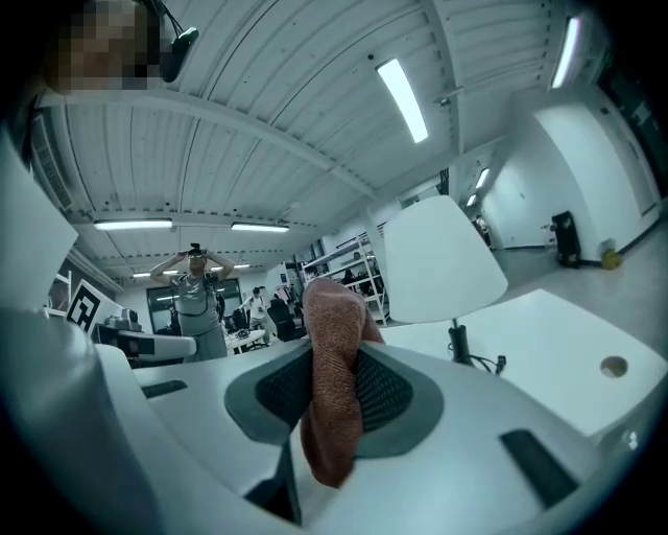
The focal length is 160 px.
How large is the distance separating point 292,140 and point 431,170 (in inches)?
106.15

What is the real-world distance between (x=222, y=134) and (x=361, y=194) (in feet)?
9.645

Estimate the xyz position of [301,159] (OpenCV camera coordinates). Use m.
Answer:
(-0.498, -1.489, 2.029)

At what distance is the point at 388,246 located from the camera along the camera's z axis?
270 millimetres

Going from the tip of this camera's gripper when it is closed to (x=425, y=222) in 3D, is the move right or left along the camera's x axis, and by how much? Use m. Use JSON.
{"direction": "right", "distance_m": 0.142}

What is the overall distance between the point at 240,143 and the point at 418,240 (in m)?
2.216

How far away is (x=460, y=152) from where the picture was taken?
2135 mm

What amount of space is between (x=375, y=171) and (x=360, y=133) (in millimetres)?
1041

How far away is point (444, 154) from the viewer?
2.401m

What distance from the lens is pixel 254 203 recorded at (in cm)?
263.1

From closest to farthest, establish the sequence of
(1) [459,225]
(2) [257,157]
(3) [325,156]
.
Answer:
1. (1) [459,225]
2. (2) [257,157]
3. (3) [325,156]

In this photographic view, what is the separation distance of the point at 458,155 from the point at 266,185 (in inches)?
141.30

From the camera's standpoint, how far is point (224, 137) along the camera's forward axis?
1.272 meters

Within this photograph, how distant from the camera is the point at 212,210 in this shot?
2.332m

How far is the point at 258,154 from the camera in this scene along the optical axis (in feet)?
5.553

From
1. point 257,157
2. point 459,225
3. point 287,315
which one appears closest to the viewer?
point 459,225

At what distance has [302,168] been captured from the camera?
87.48 inches

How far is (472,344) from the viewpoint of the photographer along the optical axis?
348 mm

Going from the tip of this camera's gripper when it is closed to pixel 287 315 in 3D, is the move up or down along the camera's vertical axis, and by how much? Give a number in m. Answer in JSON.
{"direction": "down", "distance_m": 0.975}

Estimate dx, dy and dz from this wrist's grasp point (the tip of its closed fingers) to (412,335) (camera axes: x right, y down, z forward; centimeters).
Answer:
(32.4, 25.0, 46.9)

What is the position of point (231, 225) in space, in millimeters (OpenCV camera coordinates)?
(-2006, -709, 2677)

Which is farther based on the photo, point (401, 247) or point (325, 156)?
point (325, 156)

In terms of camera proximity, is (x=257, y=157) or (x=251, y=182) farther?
(x=251, y=182)

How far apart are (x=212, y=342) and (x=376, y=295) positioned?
2715 millimetres

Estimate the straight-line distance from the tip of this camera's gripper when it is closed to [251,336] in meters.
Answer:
2.083

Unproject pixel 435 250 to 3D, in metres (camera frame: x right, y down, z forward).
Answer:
(0.140, -0.016, 0.199)

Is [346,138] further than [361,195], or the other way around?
[361,195]
